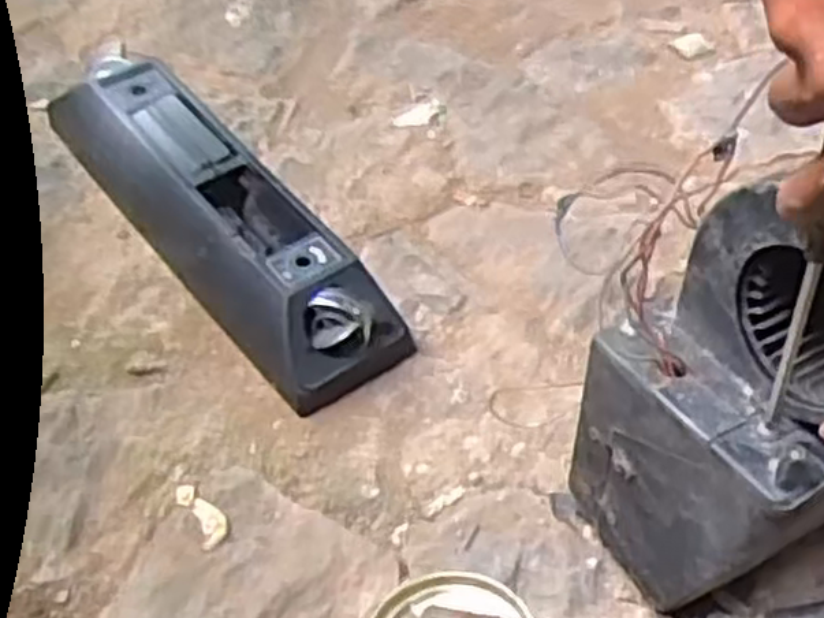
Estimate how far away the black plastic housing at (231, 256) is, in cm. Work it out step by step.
Edge pixels: (90, 70), (368, 382)
Real span ≈ 33.0 cm
Span in pixels = √((368 − 90)² + (382 − 70)²) = 418 px
Focal length ≈ 1000 px
Distance from the camera = focal length × real span / span in pixels = 1000 × 33.0 / 418 = 78.9 cm
